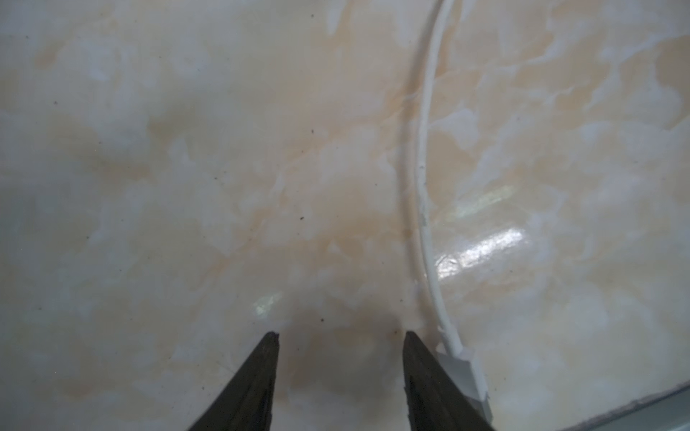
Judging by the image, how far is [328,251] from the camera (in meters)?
0.100

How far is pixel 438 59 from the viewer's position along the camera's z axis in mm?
92

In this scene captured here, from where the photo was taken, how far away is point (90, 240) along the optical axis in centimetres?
10.4

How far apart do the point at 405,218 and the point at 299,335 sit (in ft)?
0.211

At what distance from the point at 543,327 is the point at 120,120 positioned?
191 mm

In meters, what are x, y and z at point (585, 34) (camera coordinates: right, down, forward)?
(0.090, -0.061, 0.090)

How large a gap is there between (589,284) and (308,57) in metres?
0.140

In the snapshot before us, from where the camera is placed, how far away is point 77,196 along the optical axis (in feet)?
0.337

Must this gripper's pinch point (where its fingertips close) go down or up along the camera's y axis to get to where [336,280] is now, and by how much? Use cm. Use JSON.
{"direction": "up", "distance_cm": 2.3}

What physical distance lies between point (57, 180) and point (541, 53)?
0.201 m

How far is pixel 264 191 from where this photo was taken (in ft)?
0.325

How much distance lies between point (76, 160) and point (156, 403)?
0.346 ft

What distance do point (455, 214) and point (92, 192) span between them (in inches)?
5.95

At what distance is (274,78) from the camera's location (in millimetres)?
95

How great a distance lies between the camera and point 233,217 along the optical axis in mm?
101

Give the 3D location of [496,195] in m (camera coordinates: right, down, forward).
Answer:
(0.061, -0.005, 0.095)

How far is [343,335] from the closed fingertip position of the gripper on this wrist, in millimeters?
7

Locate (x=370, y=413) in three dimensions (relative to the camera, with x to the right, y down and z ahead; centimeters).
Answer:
(1.3, 8.2, 10.4)

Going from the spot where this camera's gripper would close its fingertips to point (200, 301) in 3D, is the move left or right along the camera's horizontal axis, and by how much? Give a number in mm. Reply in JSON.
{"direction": "left", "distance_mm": 61}

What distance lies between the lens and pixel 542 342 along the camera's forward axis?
0.325 ft

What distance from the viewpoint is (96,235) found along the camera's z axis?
0.104 meters

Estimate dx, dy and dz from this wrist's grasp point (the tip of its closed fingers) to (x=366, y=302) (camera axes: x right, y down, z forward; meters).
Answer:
(0.010, -0.014, 0.006)
